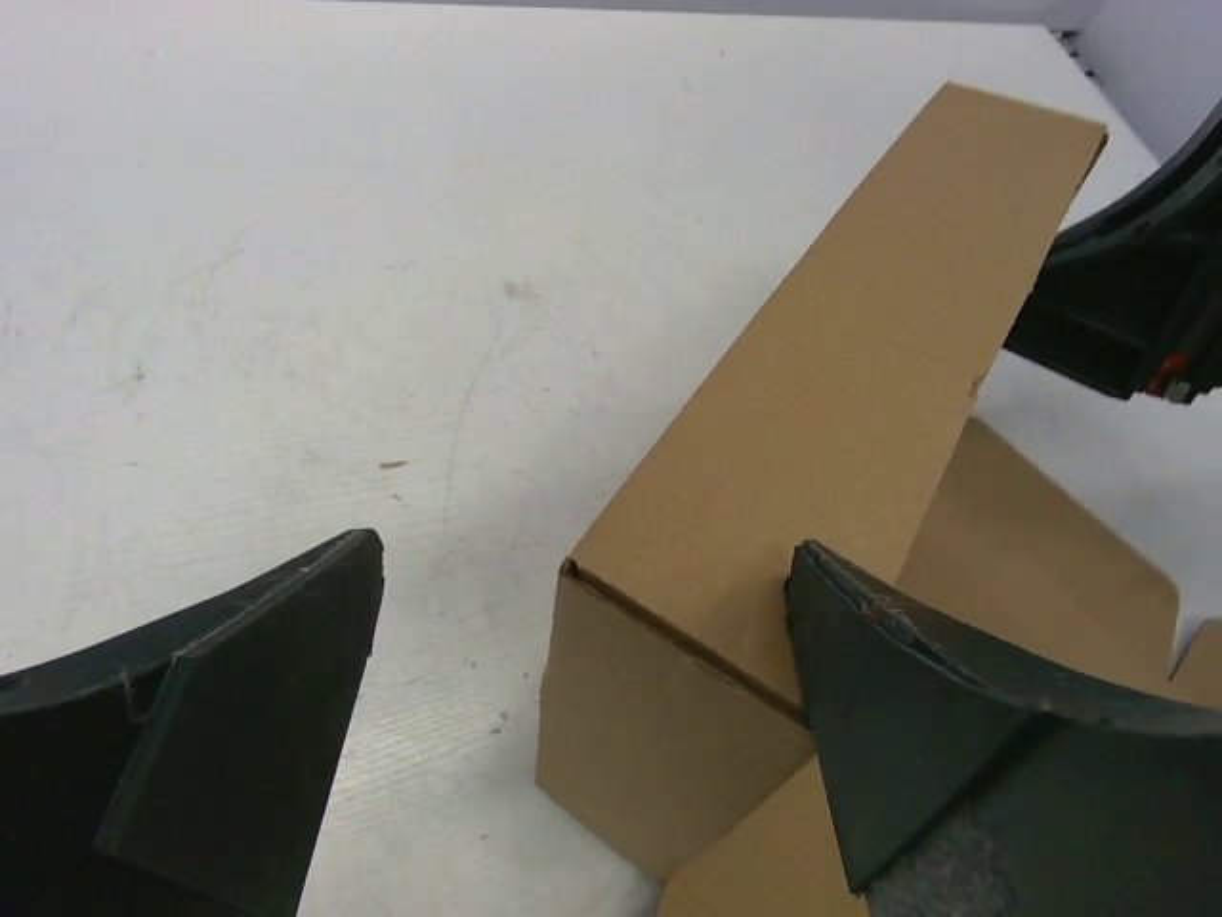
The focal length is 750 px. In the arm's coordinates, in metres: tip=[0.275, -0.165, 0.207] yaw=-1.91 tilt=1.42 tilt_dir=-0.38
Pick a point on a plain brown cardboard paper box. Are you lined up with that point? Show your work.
Plain brown cardboard paper box: at (821, 430)
Going straight down, the gripper lands at: (579, 557)
Offset right in the image ~ 0.054 m
Offset up in the image ~ 0.035 m
Image right, in the arm's axes = (cos(yaw), sin(yaw)) = (cos(-1.91), sin(-1.91)) = (-0.333, -0.943)
Image up, in the arm's axes = (-sin(yaw), cos(yaw)) = (0.943, -0.333)
Move = offset right * image right + offset up * image up = 0.054 * (-0.333, -0.943) + 0.035 * (0.943, -0.333) = (0.015, -0.063) m
Target = tip + move = (0.275, -0.165) + (0.015, -0.063) = (0.290, -0.228) m
Distance to move = sqrt(0.015**2 + (-0.063)**2) = 0.065 m
Lined up (within 0.02 m)? 0.065 >= 0.02, so no
